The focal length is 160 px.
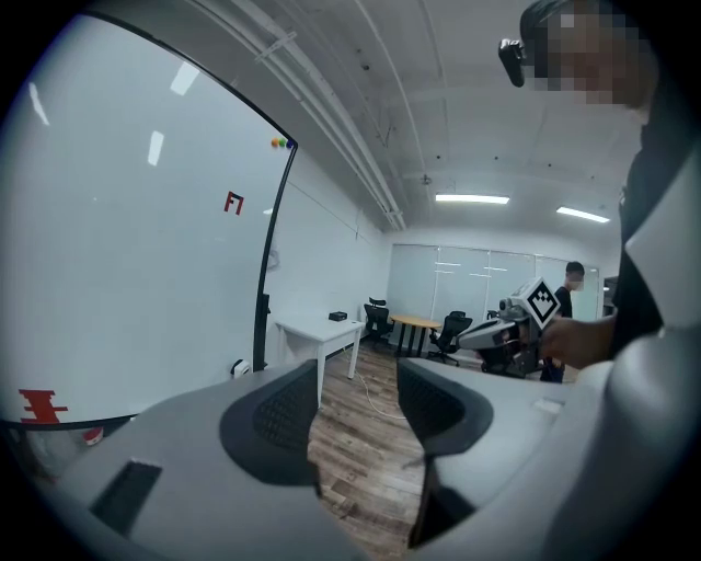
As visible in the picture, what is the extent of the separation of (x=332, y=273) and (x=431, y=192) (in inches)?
120.16

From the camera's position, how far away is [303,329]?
1514 millimetres

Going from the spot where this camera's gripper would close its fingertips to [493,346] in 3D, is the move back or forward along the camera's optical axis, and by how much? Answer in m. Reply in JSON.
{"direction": "forward", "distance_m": 0.106}

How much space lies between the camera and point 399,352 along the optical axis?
10.736 ft

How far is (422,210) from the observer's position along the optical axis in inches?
149.75

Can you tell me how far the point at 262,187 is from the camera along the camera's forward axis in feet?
1.47

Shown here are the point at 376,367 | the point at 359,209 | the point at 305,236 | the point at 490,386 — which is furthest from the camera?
the point at 359,209

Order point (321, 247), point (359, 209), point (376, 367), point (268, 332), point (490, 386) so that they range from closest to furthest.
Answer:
1. point (490, 386)
2. point (268, 332)
3. point (321, 247)
4. point (376, 367)
5. point (359, 209)

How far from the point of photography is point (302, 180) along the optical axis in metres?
1.72

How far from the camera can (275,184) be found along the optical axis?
19.19 inches

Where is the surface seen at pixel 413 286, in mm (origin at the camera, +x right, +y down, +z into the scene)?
(1427, 162, 3764)

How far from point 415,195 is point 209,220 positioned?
4299mm

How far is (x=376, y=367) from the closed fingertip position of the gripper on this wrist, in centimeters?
281.5

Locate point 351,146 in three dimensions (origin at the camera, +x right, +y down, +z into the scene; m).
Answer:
(-0.021, -1.529, 1.594)

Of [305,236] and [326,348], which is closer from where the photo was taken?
[305,236]

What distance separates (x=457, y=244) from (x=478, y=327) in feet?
12.90

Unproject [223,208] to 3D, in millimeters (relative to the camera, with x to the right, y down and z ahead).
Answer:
(-343, -189, 356)

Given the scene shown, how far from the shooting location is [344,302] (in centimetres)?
283.8

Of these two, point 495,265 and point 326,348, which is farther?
point 495,265

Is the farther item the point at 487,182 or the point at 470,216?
the point at 470,216

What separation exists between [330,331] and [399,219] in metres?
2.89

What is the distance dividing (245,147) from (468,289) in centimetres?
411.8

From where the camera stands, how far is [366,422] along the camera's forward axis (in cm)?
127.4

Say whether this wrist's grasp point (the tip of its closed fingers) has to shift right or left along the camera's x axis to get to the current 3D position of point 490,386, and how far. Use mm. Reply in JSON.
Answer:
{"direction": "right", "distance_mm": 40}

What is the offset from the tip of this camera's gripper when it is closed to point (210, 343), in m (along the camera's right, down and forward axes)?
(-0.395, 0.121, 0.243)

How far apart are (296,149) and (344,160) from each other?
7.757 feet

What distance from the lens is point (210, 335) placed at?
35.4 cm
